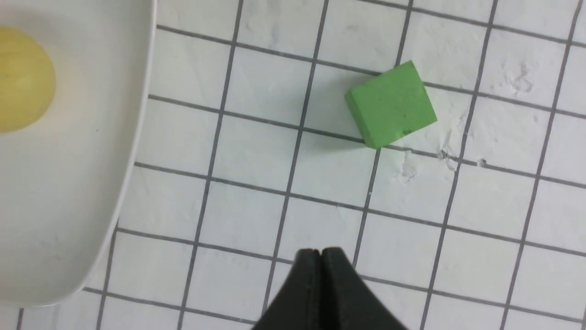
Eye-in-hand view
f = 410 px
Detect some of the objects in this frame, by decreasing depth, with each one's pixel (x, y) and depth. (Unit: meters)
- white plate: [64, 177]; 0.243 m
- green cube: [395, 104]; 0.211 m
- yellow round object: [28, 79]; 0.210 m

